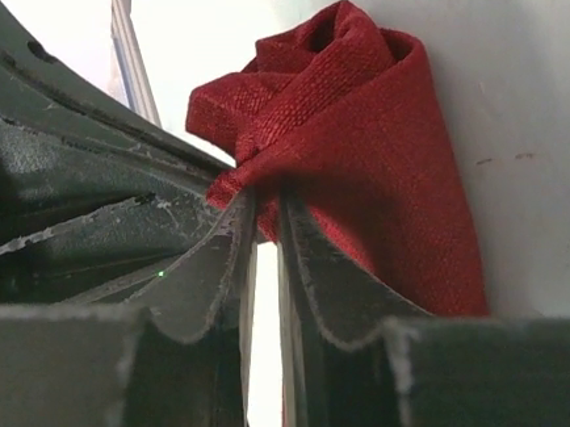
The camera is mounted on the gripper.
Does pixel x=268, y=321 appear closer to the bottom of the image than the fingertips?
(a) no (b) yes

b

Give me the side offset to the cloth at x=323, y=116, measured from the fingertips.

Right by 0.012 m

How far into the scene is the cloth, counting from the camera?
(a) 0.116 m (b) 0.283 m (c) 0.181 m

a

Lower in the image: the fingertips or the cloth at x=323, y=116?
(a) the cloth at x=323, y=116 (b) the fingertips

b

